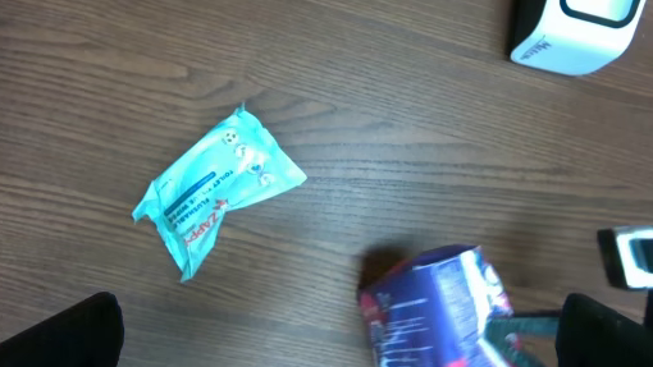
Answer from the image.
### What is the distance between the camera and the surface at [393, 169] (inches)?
14.8

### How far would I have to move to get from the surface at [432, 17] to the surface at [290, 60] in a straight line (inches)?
5.7

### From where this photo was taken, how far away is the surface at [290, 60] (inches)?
14.5

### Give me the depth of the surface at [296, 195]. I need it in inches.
14.2

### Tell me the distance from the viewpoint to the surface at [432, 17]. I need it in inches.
15.4

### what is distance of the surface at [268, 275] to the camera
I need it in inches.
14.0

